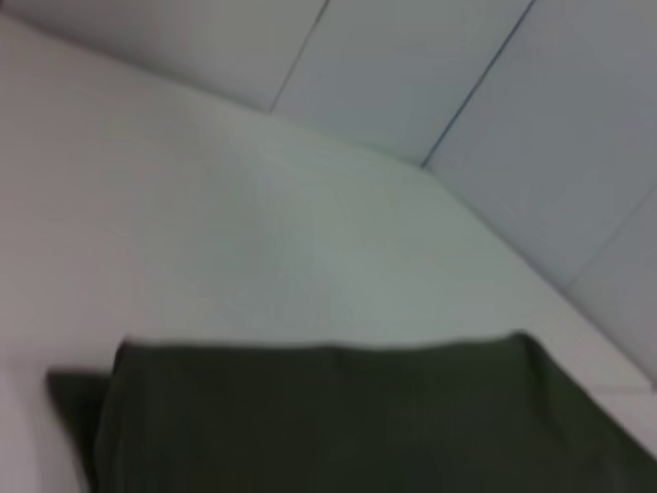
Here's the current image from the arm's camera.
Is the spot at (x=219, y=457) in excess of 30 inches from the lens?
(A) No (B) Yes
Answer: A
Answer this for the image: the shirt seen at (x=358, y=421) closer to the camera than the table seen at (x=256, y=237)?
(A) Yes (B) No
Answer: A
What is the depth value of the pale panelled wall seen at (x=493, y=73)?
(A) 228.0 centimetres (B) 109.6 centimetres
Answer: B
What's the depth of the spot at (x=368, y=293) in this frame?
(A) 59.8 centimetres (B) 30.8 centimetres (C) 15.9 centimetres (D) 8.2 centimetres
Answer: A
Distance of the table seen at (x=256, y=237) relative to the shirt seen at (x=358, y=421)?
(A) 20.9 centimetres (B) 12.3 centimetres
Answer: A
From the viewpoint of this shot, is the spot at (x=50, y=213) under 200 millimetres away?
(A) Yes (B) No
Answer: B
